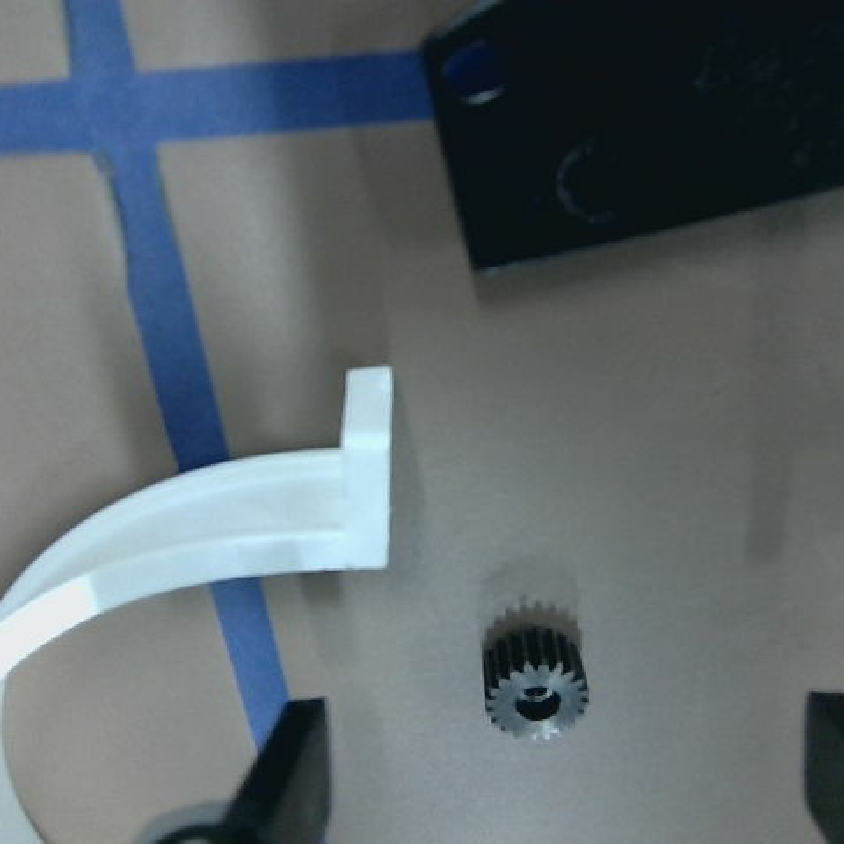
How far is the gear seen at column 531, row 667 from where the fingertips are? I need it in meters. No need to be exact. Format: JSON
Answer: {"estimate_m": 0.01}
